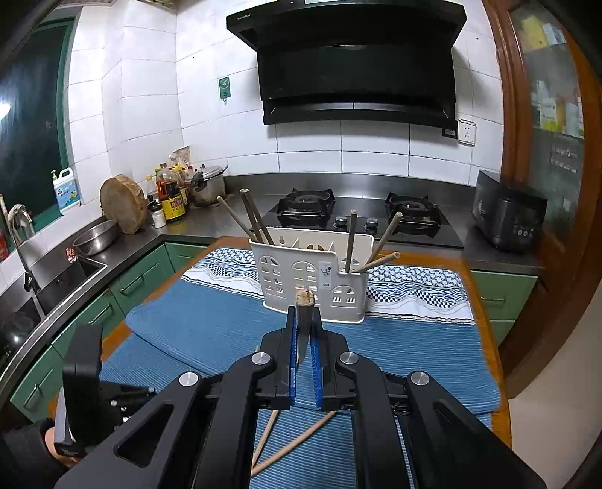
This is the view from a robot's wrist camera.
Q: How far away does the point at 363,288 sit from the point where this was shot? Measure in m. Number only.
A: 0.349
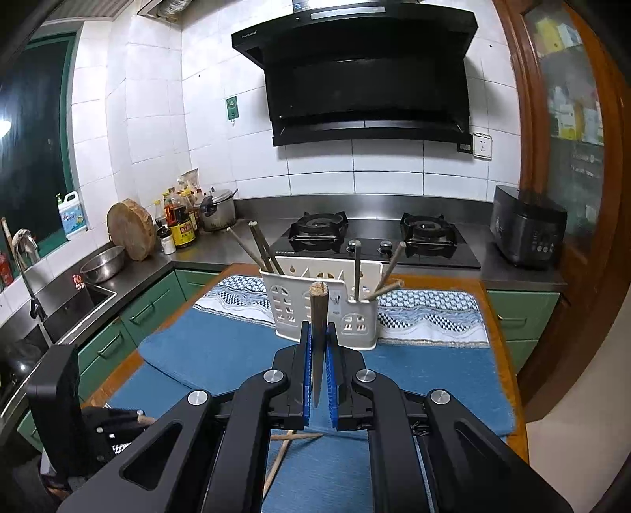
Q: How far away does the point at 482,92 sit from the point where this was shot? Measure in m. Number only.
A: 0.673
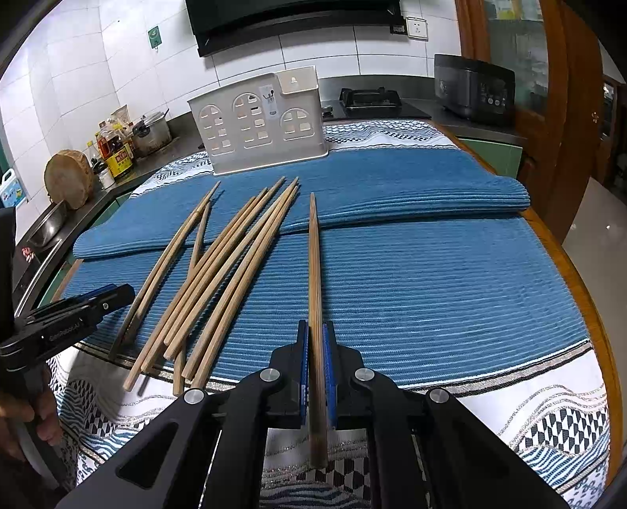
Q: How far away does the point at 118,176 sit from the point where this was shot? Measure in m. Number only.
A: 0.789
